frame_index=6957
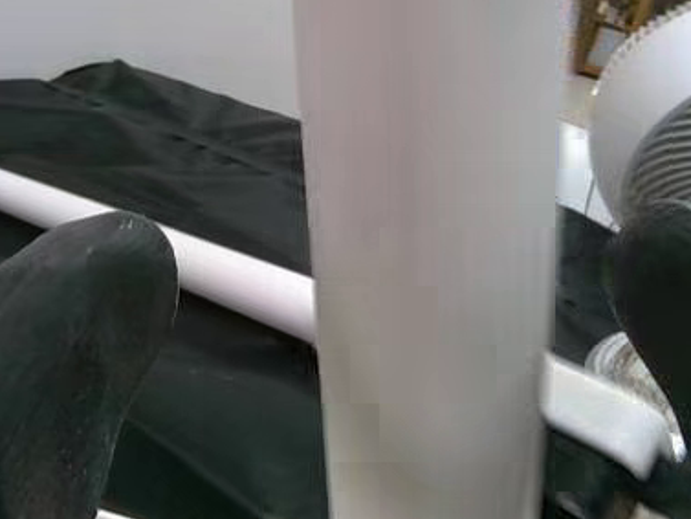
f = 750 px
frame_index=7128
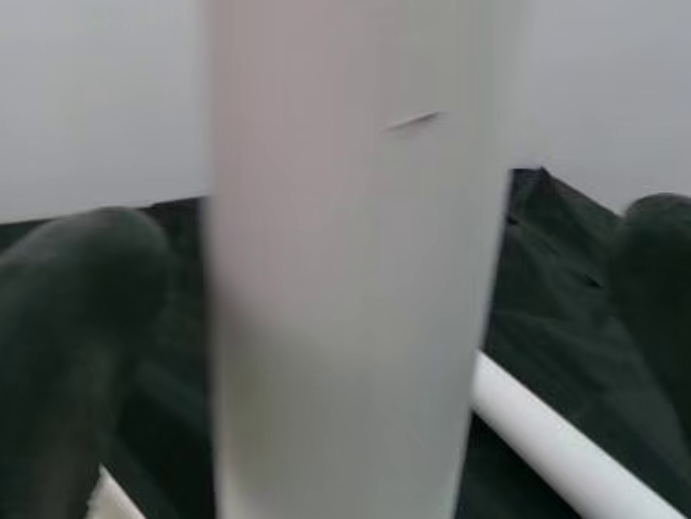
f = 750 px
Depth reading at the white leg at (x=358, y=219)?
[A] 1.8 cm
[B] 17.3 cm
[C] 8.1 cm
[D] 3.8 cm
C
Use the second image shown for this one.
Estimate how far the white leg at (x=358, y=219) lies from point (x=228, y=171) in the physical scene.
1.8 cm
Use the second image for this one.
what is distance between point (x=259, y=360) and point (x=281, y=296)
1.2 cm
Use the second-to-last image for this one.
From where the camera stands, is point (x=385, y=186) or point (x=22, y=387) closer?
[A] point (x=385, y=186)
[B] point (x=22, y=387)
B
